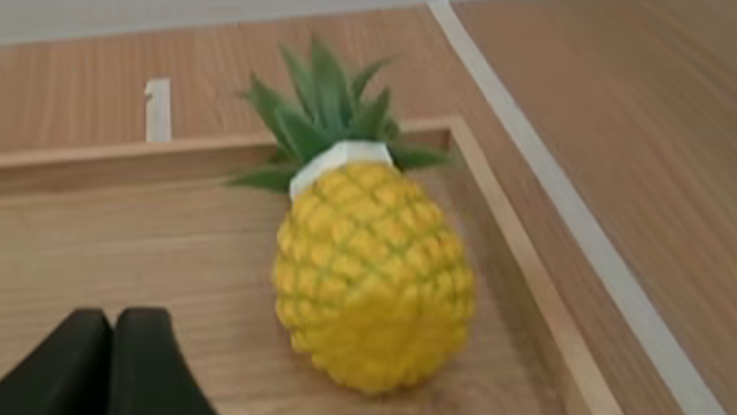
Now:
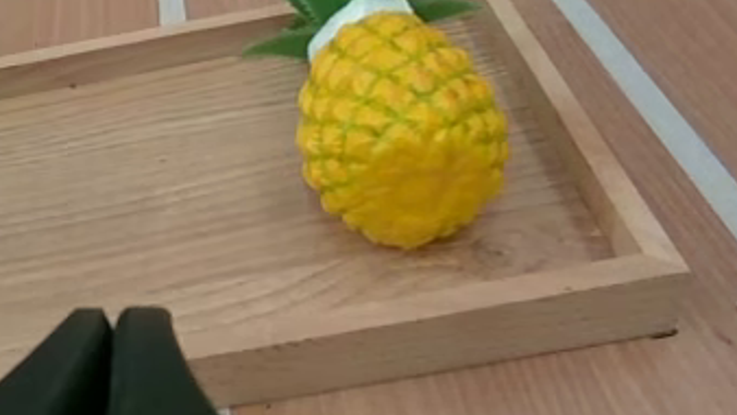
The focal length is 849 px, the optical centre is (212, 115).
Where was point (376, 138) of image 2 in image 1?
[350, 287]
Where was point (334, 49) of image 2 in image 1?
[316, 192]
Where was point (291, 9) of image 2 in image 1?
[274, 141]
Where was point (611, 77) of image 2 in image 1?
[573, 237]
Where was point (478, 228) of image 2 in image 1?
[439, 379]
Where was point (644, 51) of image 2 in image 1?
[605, 214]
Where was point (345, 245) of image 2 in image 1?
[309, 383]
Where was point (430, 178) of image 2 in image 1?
[398, 329]
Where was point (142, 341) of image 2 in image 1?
on the gripper
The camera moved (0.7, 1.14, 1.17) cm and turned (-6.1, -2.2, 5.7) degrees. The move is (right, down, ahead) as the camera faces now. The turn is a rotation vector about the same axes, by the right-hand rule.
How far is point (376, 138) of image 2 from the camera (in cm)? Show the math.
Same point in image 1: (350, 287)
Lens distortion: small
With the camera's turn undone = (350, 287) rotated by (6.1, 2.2, -5.7) degrees = (393, 180)
Parallax in y = 180 − 138 = 42 px
Pixels from centre = 180 − 115 = 65 px
Depth = (focal length × move down − pixels from centre × move ahead) ÷ parallax = (849 × 1.14 − 65 × 1.17) ÷ 42 = (967.86 − 76.05) ÷ 42 = 891.81 ÷ 42 = 21.2 cm
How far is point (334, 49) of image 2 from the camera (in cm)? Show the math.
Same point in image 1: (316, 192)
Lens distortion: small
With the camera's turn undone = (316, 192) rotated by (6.1, 2.2, -5.7) degrees = (352, 89)
Parallax in y = 89 − 49 = 40 px
Pixels from centre = 89 − 115 = -26 px
Depth = (focal length × move down − pixels from centre × move ahead) ÷ parallax = (849 × 1.14 − (-26) × 1.17) ÷ 40 = (967.86 − (-30.42)) ÷ 40 = 998.28 ÷ 40 = 25.0 cm
